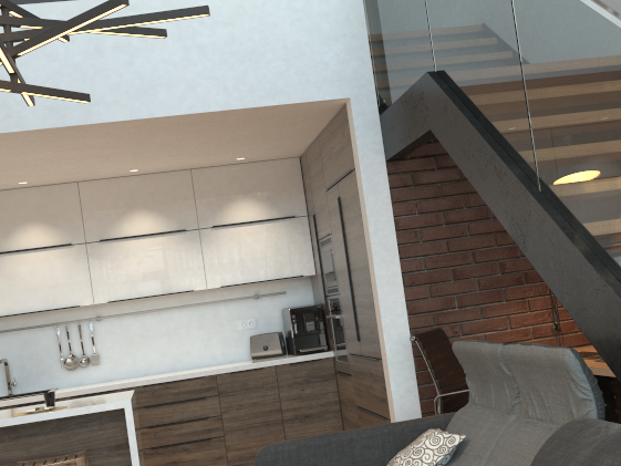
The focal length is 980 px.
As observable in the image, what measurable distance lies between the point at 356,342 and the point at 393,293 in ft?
2.90

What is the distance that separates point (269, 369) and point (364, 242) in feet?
6.21

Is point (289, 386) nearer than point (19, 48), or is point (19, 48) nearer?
point (19, 48)

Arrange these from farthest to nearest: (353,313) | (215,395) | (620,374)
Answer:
(215,395) > (353,313) > (620,374)

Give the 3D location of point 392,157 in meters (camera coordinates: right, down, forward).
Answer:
(0.47, -0.43, 5.67)

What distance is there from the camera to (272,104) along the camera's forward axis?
18.7 ft

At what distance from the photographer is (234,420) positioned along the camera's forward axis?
730 cm

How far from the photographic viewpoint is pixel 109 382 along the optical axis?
7.54 m

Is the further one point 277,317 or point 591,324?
point 277,317

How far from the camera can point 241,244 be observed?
7.70 metres

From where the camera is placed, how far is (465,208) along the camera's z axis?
19.1 feet

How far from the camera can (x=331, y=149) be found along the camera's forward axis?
653 cm

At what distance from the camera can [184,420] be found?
725 centimetres

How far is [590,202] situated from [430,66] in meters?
1.76

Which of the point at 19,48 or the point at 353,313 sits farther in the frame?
the point at 353,313

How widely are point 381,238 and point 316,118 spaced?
40.5 inches

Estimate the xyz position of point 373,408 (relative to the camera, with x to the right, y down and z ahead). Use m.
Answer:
(0.40, 1.13, 6.23)

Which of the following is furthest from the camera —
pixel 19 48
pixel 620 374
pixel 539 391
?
pixel 539 391

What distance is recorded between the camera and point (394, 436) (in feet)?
14.2

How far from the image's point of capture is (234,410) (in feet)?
24.0

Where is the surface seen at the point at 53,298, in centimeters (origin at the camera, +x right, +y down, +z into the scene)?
(-193, 49, 744)

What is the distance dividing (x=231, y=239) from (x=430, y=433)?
3840mm

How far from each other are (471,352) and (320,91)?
2.21m
